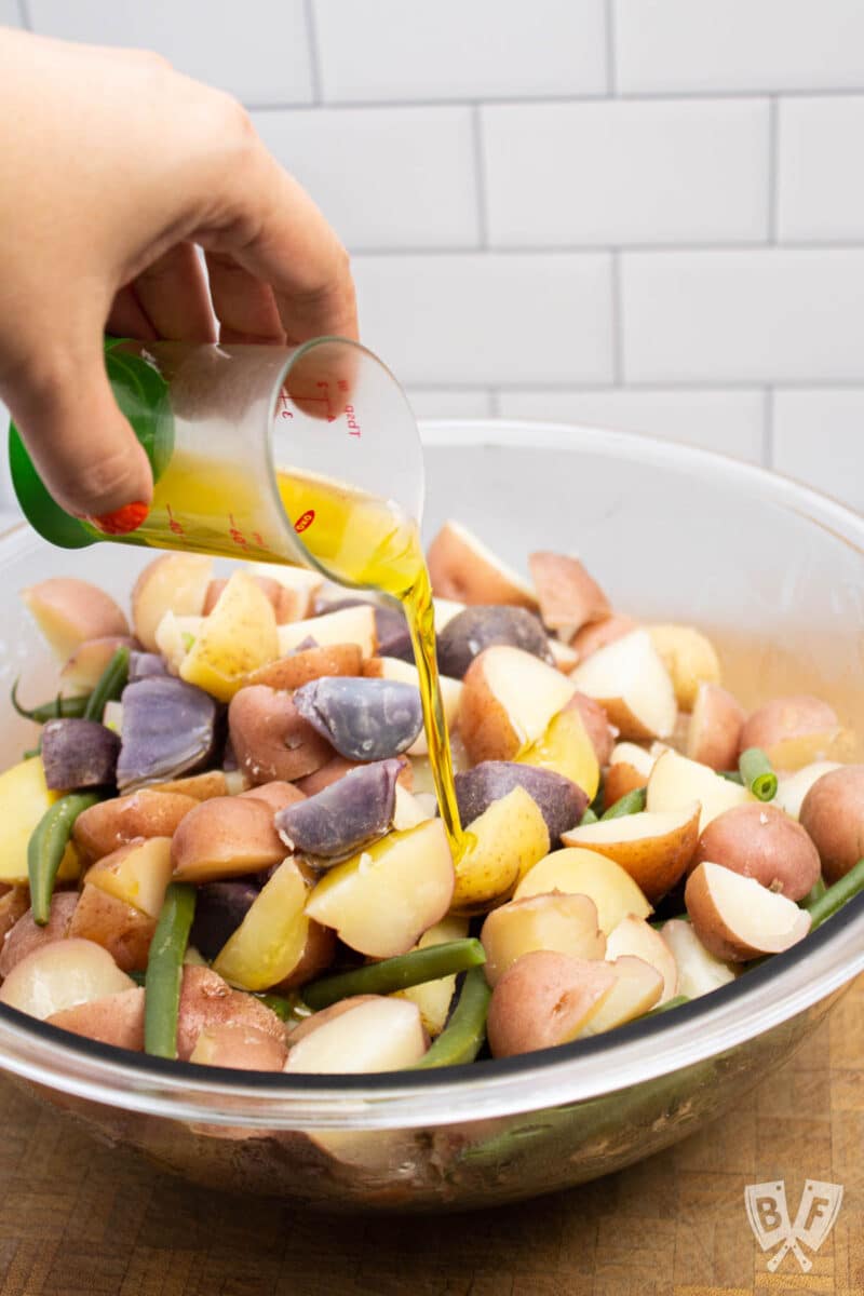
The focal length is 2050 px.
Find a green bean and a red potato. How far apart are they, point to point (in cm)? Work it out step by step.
Green bean: pixel (396, 972), depth ≈ 52.8 cm
Red potato: pixel (544, 1002), depth ≈ 49.6 cm
Offset in the image plane ≈ 3.6 cm
Depth offset = 52.8 - 49.6 = 3.2 cm
Total distance = sqrt(offset in the image plane^2 + depth offset^2) = sqrt(3.6^2 + 3.2^2) = 4.8 cm
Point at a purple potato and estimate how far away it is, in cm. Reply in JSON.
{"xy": [534, 783], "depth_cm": 57.5}
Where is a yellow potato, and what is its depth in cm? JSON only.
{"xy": [499, 851], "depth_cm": 55.3}
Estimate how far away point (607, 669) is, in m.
0.659
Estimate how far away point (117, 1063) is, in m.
0.471
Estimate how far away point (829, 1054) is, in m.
0.566
